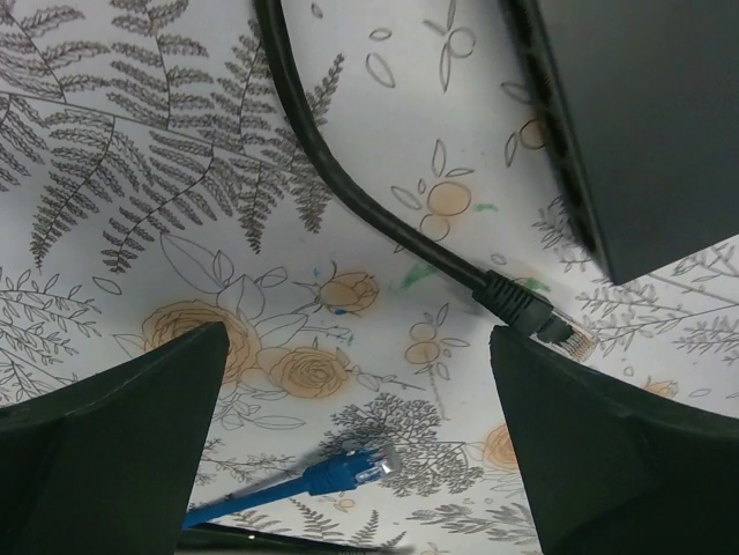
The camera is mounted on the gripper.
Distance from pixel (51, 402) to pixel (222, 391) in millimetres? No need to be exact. 93 millimeters
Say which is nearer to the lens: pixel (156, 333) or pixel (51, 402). Pixel (51, 402)
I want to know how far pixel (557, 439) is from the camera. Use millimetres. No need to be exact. 99 millimeters
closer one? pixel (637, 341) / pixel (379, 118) Pixel (379, 118)
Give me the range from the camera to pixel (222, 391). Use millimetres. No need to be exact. 173 millimeters
